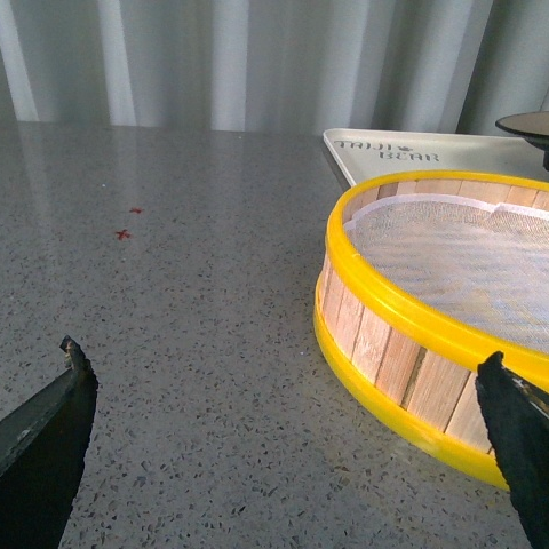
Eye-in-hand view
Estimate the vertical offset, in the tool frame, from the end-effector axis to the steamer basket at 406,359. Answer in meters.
Down 0.059 meters.
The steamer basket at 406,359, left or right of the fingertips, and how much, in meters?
Right 0.060 meters.
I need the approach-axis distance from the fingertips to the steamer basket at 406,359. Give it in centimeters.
7.2 centimeters.
